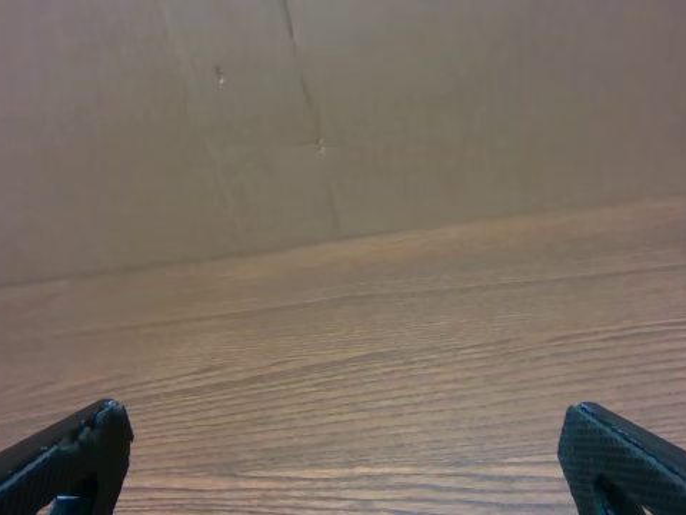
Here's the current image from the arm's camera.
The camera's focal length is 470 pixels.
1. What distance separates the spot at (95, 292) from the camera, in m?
It's about 0.662 m away.
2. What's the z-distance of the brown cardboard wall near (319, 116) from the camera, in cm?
The depth is 57.3 cm.
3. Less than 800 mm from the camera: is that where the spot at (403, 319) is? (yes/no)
Yes
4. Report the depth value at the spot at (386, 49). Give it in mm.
Close to 530 mm.
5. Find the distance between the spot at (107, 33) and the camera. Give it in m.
Maybe 0.551 m.
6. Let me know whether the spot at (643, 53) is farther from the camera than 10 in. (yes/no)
Yes
